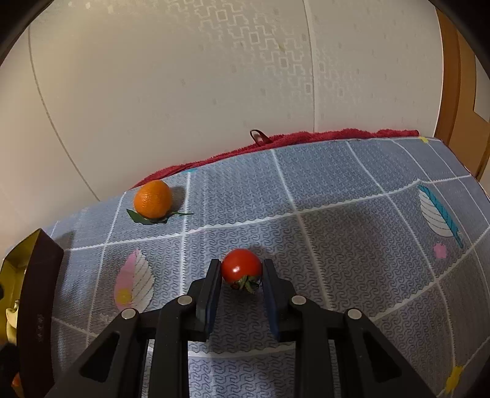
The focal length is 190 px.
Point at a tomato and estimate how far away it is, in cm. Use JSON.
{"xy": [240, 265], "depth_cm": 11.5}
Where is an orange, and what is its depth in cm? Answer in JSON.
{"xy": [152, 200], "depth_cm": 16.5}
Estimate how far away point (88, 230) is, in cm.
20.4
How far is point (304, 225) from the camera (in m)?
0.153
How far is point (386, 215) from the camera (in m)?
0.140
